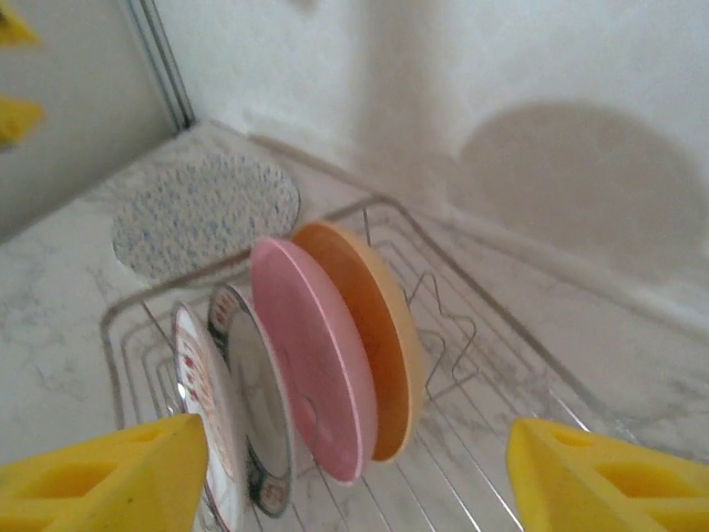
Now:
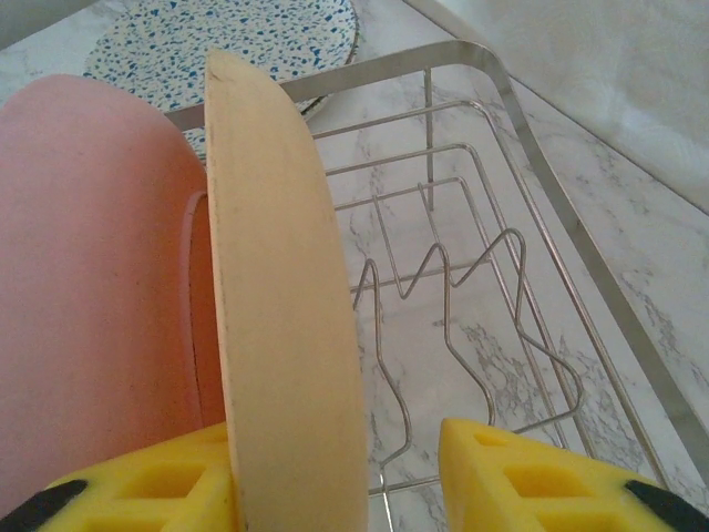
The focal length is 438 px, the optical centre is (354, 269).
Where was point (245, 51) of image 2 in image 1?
[226, 211]
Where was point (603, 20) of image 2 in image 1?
[433, 174]
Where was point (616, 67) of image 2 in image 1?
[445, 193]
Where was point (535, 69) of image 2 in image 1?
[405, 197]
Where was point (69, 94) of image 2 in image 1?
[288, 242]
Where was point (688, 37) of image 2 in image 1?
[470, 179]
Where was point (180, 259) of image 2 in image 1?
[340, 287]
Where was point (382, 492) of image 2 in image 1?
hidden
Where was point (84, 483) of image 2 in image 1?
on the gripper
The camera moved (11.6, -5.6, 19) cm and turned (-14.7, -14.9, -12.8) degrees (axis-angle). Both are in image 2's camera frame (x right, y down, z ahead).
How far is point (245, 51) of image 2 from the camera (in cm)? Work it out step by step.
Same point in image 1: (226, 211)
Lens distortion: small
With the camera's turn undone = (226, 211) rotated by (14.7, 14.9, 12.8) degrees = (367, 79)
Disparity in x = 367 − 245 = 122 px
Pixels from centre = 367 − 354 = 13 px
Depth = (focal length × move right − pixels from centre × move ahead) / disparity = (438 × 11.6 − 13 × 19) / 122 = (5080.8 − 247) / 122 = 4833.8 / 122 = 39.6 cm
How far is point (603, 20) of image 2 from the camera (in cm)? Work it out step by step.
Same point in image 1: (433, 174)
Lens distortion: small
With the camera's turn undone = (433, 174) rotated by (14.7, 14.9, 12.8) degrees = (612, 70)
Disparity in y = 70 − 20 = 50 px
Pixels from centre = 70 − 269 = -199 px
Depth = (focal length × move down − pixels from centre × move ahead) / disparity = (438 × (-5.6) − (-199) × 19) / 50 = (-2452.8 − (-3781)) / 50 = 1328.2 / 50 = 26.6 cm
